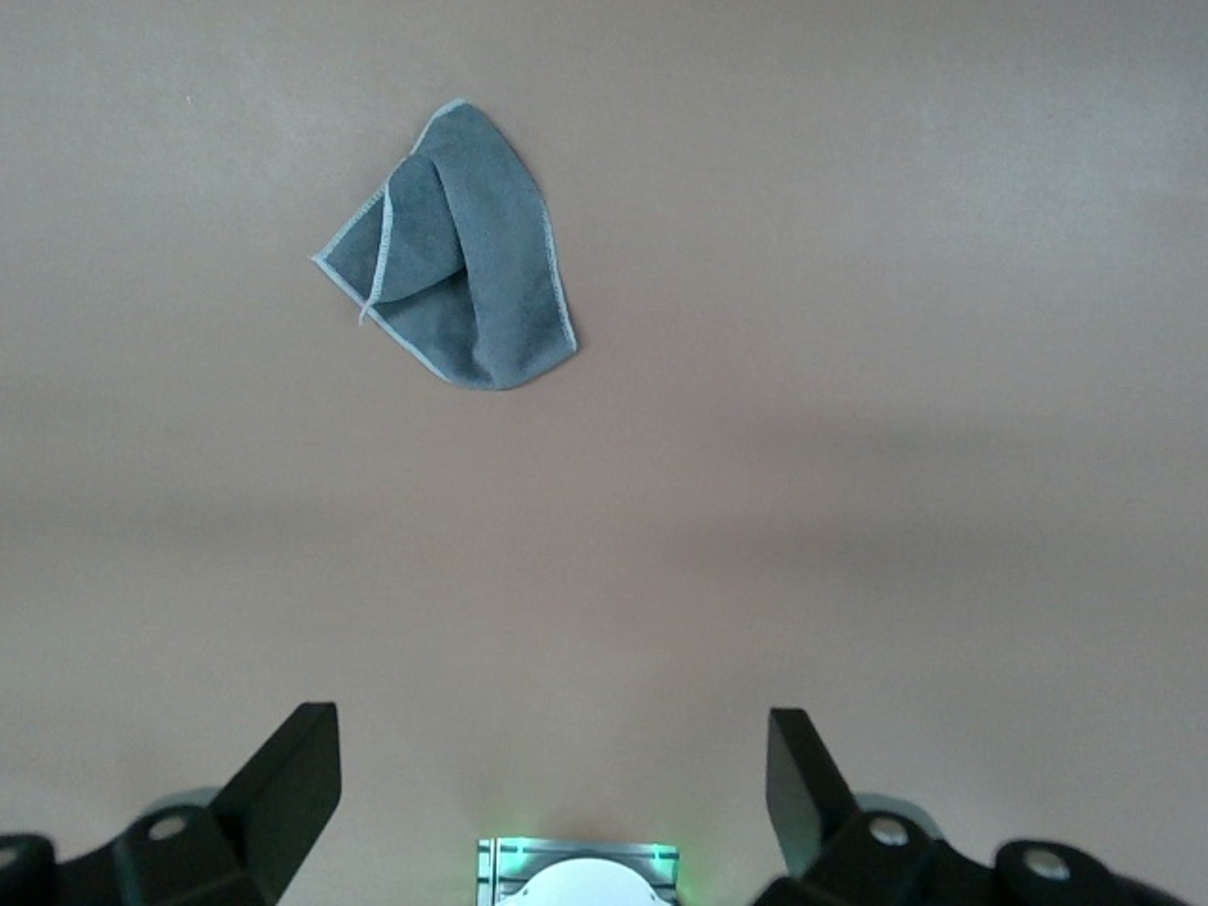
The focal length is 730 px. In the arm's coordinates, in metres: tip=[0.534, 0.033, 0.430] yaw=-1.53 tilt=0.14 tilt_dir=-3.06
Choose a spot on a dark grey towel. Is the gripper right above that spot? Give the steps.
Dark grey towel: pixel (446, 255)
Spot straight below the gripper: (586, 392)
Error right in the picture: about -0.098 m
Error up in the picture: about 0.105 m
Picture right, in the arm's axes = (cos(yaw), sin(yaw)) = (cos(-1.53), sin(-1.53)) = (0.041, -0.999)
Picture up, in the arm's axes = (-sin(yaw), cos(yaw)) = (0.999, 0.041)
Move = error right * picture right + error up * picture up = -0.098 * (0.041, -0.999) + 0.105 * (0.999, 0.041) = (0.101, 0.102) m
New position = tip + move = (0.534, 0.033) + (0.101, 0.102) = (0.635, 0.135) m
Distance to move = sqrt(0.101^2 + 0.102^2) = 0.144 m
Lined up (within 0.02 m)? 0.144 >= 0.02, so no
